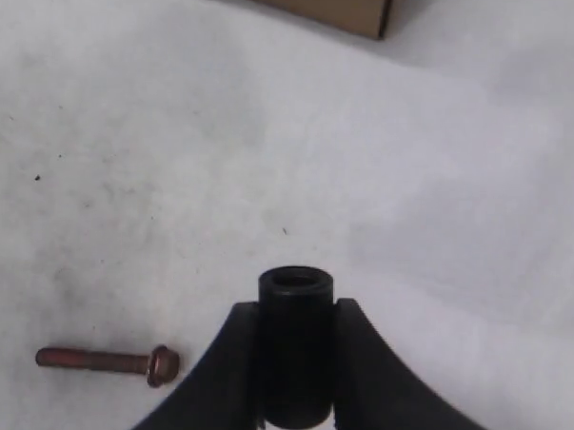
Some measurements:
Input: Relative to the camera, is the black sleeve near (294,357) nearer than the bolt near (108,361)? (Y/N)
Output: Y
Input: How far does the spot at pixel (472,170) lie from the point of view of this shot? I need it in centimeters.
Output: It's roughly 23.6 cm from the lens.
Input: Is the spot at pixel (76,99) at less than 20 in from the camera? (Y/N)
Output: Y
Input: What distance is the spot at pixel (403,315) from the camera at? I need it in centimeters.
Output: That's 23.6 cm.
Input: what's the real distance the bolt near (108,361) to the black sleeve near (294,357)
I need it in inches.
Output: Close to 6.8 in.
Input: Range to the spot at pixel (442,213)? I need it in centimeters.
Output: Roughly 23.7 cm from the viewpoint.
